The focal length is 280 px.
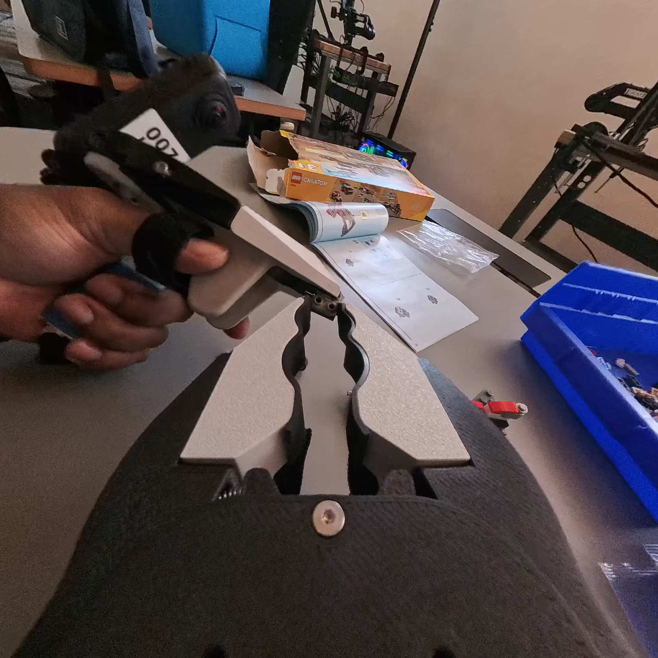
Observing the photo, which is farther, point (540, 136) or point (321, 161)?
point (540, 136)

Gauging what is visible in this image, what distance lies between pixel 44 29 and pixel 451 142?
8.961 feet

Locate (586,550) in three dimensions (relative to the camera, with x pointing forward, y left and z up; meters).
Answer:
(0.182, -0.170, -0.146)

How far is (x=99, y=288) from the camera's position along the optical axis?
0.466 ft

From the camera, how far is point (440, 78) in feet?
7.95

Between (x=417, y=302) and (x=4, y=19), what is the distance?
7.05 meters

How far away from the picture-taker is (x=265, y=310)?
0.26 metres

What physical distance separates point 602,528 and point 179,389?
1.022 ft

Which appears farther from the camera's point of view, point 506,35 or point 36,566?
point 506,35

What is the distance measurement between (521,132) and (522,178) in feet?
1.06

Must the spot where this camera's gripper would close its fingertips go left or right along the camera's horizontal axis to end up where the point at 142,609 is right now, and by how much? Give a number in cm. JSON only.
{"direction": "left", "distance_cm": 2.6}

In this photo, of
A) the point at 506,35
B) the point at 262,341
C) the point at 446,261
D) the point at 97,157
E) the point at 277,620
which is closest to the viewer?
the point at 277,620

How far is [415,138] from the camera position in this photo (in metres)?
2.75

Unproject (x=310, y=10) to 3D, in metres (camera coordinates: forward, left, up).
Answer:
(1.024, 0.069, 1.182)

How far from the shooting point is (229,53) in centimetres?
105.0

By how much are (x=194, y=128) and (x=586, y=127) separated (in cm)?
158.2

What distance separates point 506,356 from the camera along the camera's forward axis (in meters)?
0.30

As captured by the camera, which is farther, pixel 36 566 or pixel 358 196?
pixel 358 196

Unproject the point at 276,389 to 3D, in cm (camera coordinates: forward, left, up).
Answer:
(8.2, 1.6, -1.8)

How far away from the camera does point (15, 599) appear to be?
113mm

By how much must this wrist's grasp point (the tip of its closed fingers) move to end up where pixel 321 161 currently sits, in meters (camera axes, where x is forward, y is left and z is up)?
(0.305, 0.011, 0.263)

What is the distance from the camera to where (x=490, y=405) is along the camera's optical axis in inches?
7.84

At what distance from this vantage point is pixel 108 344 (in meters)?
0.15

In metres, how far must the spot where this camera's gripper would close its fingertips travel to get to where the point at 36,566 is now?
0.18

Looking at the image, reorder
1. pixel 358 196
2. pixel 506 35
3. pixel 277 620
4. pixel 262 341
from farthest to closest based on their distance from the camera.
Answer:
pixel 506 35
pixel 358 196
pixel 262 341
pixel 277 620

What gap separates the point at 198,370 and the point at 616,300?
1.396ft

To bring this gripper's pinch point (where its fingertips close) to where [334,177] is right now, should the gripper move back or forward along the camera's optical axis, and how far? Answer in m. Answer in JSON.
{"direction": "forward", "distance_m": 0.275}
